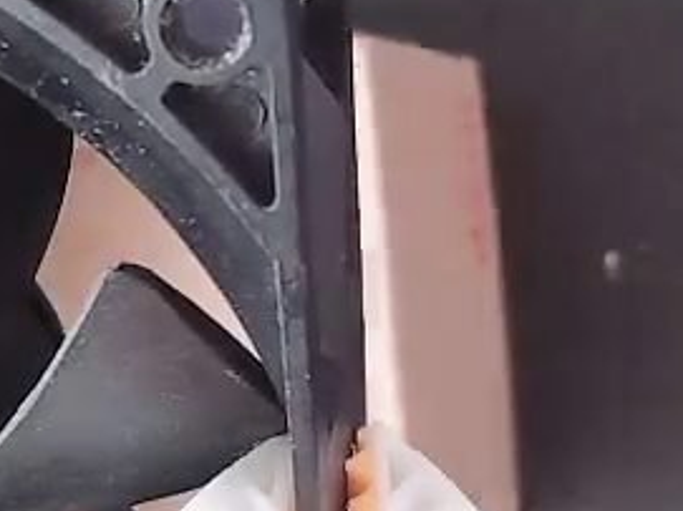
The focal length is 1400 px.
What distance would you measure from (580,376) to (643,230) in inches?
1.66

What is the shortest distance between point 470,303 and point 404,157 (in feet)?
0.142

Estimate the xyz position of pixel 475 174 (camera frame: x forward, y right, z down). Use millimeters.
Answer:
(370, 36, -21)

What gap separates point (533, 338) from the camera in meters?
0.367

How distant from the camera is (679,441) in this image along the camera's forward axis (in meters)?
0.353

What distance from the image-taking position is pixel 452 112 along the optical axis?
14.65 inches

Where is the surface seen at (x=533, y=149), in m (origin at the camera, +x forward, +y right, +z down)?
(0.364, 0.051, -0.028)

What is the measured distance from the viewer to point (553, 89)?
362 mm

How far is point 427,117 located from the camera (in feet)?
1.227

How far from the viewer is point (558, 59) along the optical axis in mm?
361

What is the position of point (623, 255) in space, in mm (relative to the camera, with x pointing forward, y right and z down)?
(356, 73, 0)

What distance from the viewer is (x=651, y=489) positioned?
0.356m

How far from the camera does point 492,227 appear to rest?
0.369 metres

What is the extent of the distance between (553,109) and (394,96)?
0.044 meters

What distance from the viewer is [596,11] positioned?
0.356 metres
